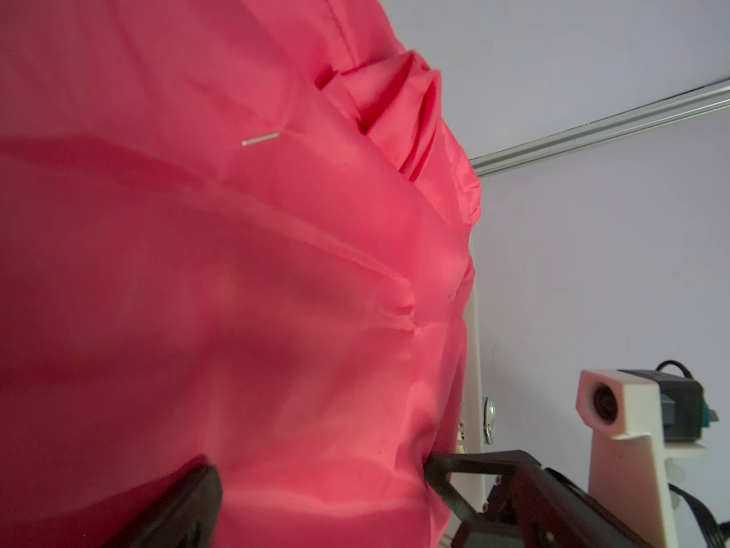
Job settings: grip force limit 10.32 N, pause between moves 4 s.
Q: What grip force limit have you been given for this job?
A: My grip force limit for this job is 10.32 N.
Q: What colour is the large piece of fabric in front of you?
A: The fabric is pinkish red.
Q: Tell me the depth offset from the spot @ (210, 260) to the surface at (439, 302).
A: 104 mm
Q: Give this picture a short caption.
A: Wrinkled pinkish-red fabric near a robot gripper
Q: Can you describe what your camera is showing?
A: A large sheet of wrinkled pinkish-red fabric fills much of the view, with dark gripper parts along the bottom edge, a white device with a round lens at the lower right, and a pale wall behind.
